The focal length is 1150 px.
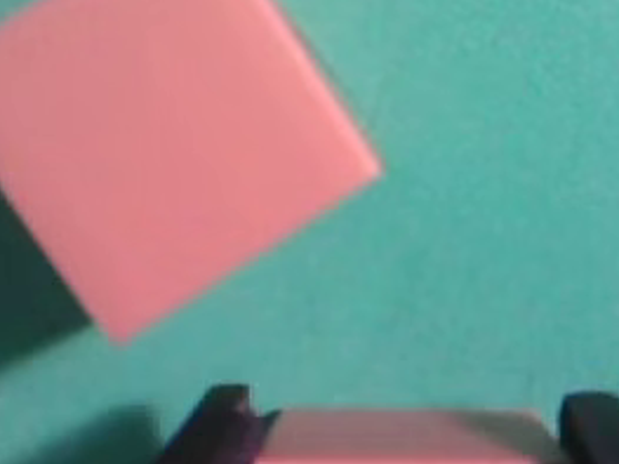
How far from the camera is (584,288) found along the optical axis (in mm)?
135

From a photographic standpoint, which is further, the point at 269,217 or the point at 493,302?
the point at 493,302

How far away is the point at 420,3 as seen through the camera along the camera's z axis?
131mm

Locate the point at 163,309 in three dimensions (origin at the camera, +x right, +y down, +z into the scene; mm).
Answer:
(-13, 7, 107)

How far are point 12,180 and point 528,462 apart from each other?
0.174 ft

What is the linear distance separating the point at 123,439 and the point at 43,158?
0.045 metres

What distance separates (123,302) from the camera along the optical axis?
10.7 centimetres

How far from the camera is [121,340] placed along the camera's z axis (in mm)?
108

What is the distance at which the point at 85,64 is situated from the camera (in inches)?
4.10

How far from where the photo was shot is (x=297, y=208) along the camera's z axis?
4.13 inches

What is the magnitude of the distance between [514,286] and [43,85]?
0.060 m

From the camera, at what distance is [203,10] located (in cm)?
10.3

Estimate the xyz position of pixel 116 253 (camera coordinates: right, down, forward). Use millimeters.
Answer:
(-17, 2, 106)

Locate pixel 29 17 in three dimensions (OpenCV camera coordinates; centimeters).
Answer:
(-2.5, -1.9, 10.4)

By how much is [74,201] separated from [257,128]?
0.018m

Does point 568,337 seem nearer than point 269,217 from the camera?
No

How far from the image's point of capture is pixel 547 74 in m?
0.131

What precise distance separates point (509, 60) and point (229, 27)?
0.042m

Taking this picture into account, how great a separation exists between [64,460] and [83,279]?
40 mm

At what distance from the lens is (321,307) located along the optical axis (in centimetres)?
13.6
